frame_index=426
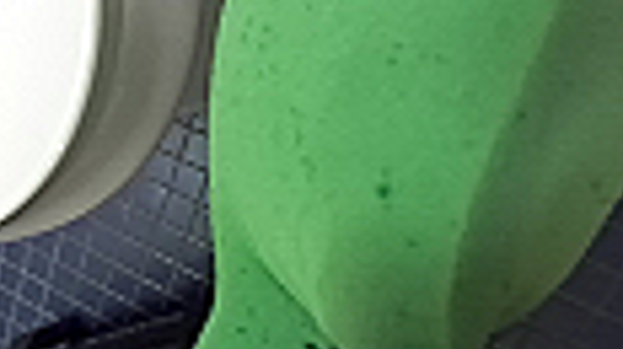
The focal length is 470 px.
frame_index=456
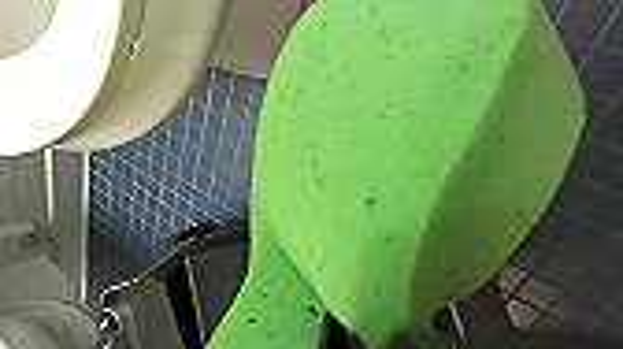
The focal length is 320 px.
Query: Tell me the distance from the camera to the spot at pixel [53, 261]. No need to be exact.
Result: 1053 mm.
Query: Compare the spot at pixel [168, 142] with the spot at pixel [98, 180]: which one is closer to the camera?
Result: The spot at pixel [168, 142].
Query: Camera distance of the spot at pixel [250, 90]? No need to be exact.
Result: 656 mm.
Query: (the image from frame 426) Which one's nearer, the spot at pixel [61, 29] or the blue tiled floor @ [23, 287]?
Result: The spot at pixel [61, 29].
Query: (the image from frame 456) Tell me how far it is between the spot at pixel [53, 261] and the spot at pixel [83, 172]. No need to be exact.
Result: 314 mm.
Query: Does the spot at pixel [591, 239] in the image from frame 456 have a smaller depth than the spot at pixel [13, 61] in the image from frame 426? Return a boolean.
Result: False
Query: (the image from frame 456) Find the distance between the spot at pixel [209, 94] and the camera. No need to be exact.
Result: 709 mm.
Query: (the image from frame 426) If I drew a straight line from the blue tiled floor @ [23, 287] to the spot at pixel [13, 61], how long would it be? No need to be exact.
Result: 756 mm.
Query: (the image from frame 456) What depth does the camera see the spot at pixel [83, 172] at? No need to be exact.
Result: 1029 mm.
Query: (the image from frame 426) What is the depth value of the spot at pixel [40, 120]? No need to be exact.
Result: 204 mm.
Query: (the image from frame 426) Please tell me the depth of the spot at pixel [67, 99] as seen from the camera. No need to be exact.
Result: 198 mm.
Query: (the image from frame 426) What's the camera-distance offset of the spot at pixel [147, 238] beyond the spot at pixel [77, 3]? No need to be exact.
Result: 540 mm.
